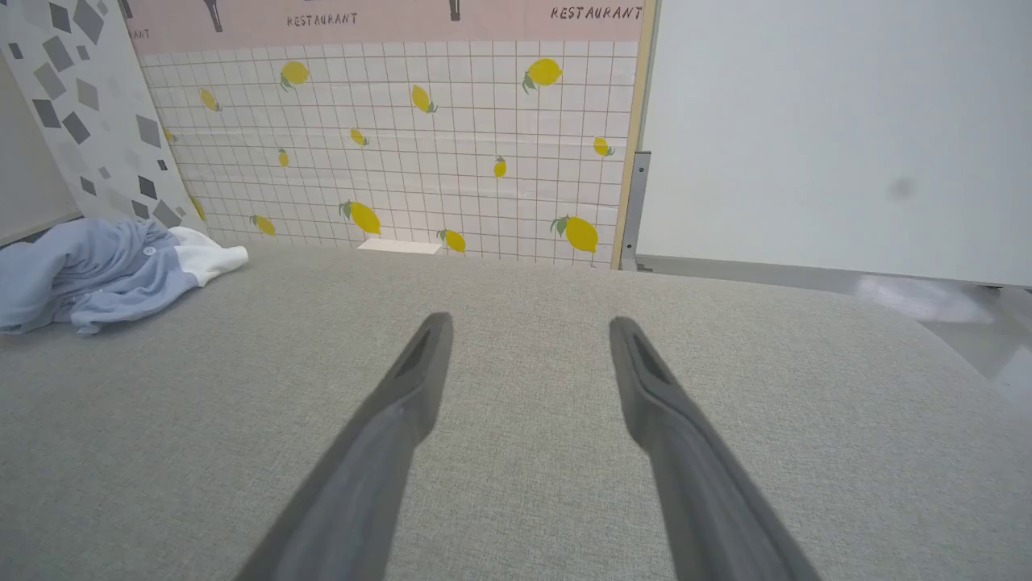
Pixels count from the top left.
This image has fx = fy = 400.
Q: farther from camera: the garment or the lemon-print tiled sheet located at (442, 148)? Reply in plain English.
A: The lemon-print tiled sheet, I'd say.
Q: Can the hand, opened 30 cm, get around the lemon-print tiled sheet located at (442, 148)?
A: No.
